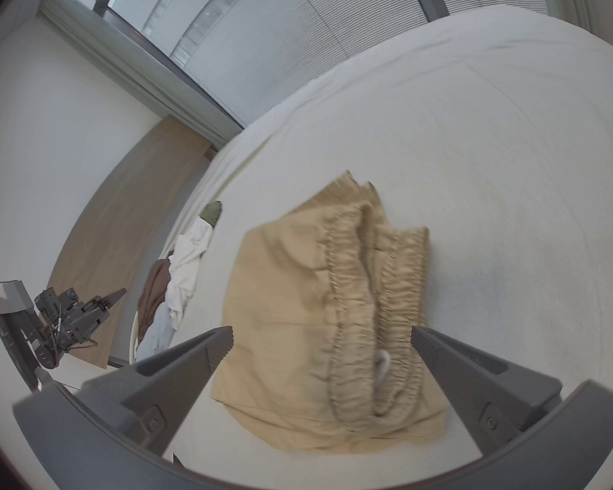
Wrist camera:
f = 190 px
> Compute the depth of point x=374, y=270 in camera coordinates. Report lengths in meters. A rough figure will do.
around 0.15 m
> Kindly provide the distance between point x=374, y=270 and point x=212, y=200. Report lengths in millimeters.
around 656 mm
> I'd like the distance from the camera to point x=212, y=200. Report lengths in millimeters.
around 647 mm
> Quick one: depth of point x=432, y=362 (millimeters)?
around 68 mm
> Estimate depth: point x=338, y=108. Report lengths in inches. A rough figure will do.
around 15 in
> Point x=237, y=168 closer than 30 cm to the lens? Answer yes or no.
no
